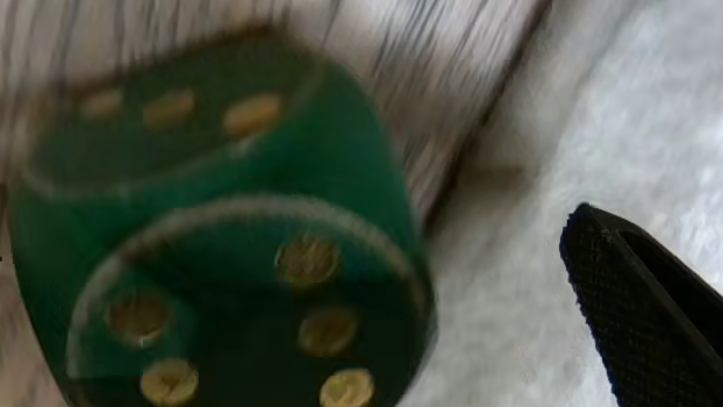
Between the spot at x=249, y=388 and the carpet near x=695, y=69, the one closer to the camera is the spot at x=249, y=388.
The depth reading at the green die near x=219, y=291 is 3.5 in.
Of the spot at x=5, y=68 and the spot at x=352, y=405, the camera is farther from the spot at x=5, y=68.
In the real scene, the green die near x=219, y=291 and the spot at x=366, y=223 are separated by 0.8 in, point to point.
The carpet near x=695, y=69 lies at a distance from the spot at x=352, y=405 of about 3.9 in.
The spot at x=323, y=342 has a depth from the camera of 3.7 in.
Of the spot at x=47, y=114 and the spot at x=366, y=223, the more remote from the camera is the spot at x=47, y=114.
